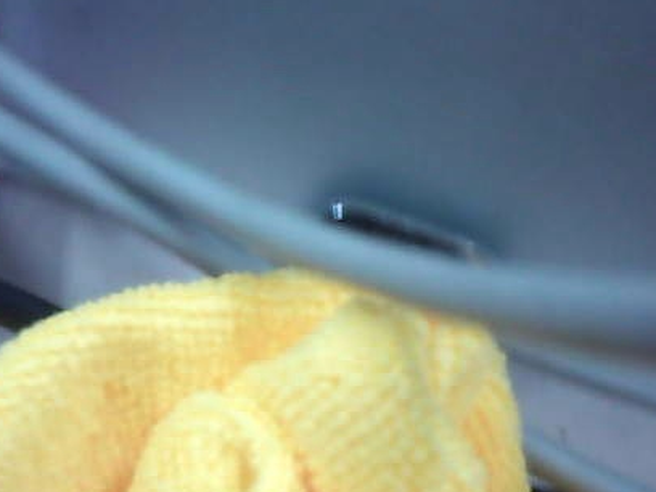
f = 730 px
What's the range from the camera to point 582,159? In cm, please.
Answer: 13.3 cm
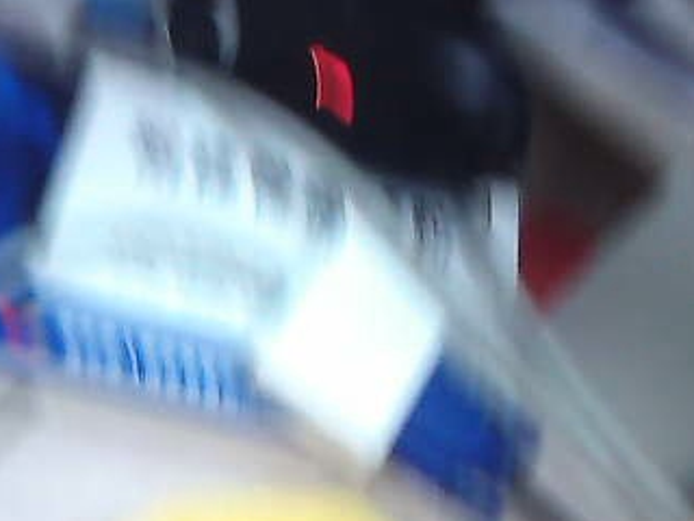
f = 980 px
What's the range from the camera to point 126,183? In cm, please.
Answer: 28.2 cm
